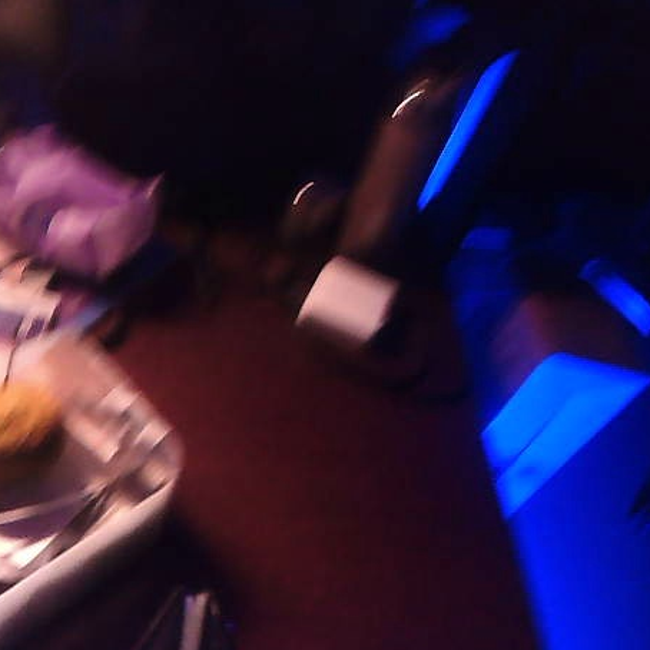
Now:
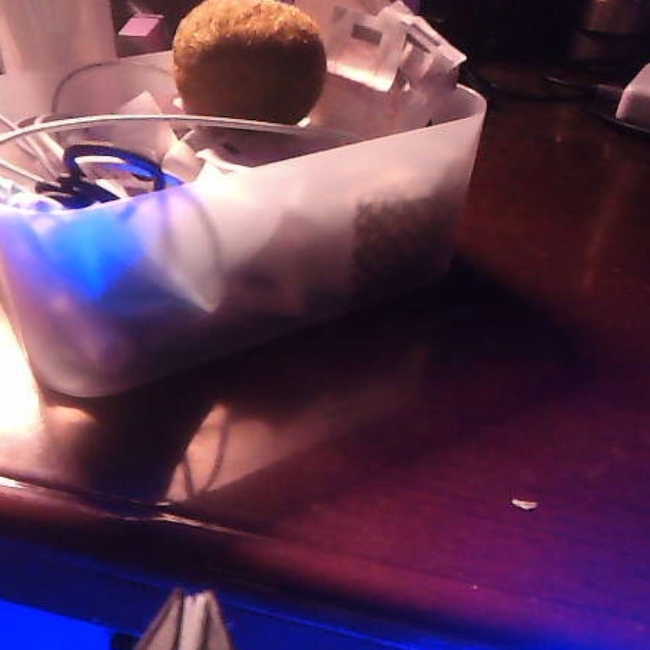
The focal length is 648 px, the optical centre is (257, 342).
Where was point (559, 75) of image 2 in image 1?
[269, 249]
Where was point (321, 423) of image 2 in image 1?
out of view
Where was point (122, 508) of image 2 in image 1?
out of view
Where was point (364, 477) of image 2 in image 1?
out of view
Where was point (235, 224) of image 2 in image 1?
[4, 615]
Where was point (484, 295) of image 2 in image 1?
[189, 553]
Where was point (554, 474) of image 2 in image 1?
out of view
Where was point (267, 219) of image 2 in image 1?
[27, 601]
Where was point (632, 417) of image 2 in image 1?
out of view
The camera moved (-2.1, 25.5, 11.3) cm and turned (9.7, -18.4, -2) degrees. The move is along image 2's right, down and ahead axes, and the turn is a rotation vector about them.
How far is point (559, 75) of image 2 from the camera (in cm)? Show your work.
Same point in image 1: (269, 249)
Lens distortion: small
With the camera's turn undone = (269, 249) rotated by (-9.7, 18.4, 2) degrees = (487, 362)
Shift in y = 362 - 75 = 287 px
Pixels from centre = 362 - 342 = 20 px
Depth = (focal length · move down - pixels from centre · move ahead) / shift = (648 · 25.5 - 20 · 11.3) / 287 = (16524 - 226) / 287 = 16298 / 287 = 56.8 cm
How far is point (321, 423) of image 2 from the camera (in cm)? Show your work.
Same point in image 1: out of view, so can't triangulate
Depth ≈ 25.6 cm
